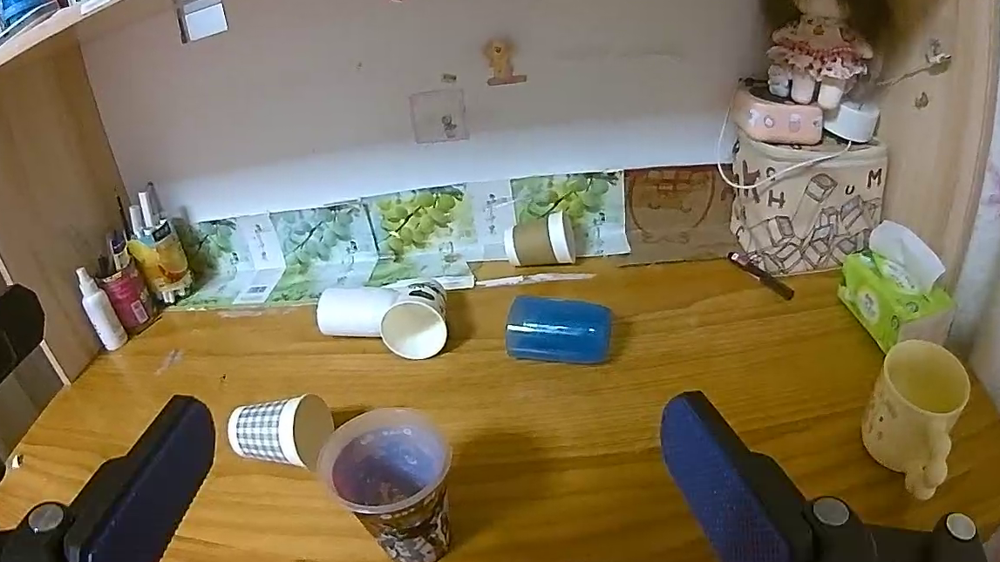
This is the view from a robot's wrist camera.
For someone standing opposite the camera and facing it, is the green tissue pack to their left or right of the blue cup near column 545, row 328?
left
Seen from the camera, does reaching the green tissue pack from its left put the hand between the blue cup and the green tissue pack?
yes
